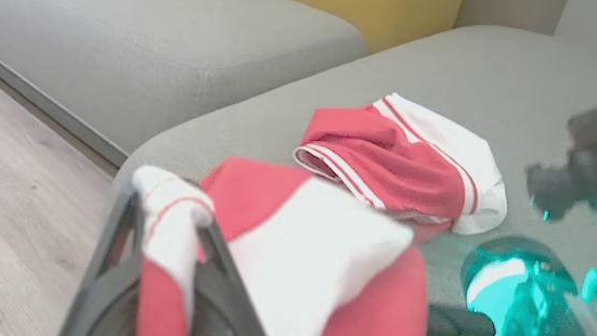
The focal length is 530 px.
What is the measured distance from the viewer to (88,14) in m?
1.05

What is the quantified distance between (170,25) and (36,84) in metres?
0.45

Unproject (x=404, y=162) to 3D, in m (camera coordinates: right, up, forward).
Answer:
(0.091, 0.006, 0.508)

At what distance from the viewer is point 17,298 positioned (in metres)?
0.80

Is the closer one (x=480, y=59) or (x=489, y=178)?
(x=489, y=178)

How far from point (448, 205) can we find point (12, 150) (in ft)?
3.40

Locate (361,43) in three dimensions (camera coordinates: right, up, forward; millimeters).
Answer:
(139, 287, 1262)

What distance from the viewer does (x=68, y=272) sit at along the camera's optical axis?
2.871 ft

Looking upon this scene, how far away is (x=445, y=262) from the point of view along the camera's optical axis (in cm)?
51.4

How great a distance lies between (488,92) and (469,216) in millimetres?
432

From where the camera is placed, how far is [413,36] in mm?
1337

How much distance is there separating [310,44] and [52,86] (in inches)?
23.88

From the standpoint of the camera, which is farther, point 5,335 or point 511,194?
point 5,335

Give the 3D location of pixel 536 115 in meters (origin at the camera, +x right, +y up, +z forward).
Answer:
(0.341, 0.079, 0.861)

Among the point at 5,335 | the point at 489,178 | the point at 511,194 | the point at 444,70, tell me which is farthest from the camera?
the point at 444,70

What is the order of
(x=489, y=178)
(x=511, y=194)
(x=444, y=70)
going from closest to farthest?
(x=489, y=178)
(x=511, y=194)
(x=444, y=70)

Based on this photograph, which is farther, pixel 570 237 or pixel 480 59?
pixel 480 59

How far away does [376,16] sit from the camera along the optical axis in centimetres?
129.6

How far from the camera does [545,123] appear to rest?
84.4cm

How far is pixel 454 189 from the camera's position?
505mm

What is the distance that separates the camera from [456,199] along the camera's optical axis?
1.664 feet

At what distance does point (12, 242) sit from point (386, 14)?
0.96m

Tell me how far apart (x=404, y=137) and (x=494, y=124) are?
321 millimetres
